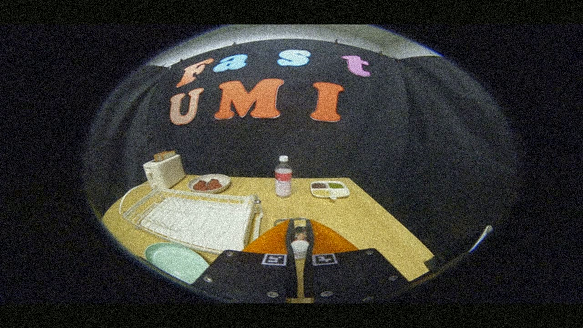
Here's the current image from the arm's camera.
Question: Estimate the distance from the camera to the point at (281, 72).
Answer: About 59.2 cm

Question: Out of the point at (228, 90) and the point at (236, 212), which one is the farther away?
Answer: The point at (228, 90)

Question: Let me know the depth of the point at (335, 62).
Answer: About 57.8 cm

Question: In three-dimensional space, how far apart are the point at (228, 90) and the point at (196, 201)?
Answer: About 62.3 cm

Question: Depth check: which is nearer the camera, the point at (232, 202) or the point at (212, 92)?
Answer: The point at (232, 202)

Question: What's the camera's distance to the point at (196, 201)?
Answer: About 43.6 cm

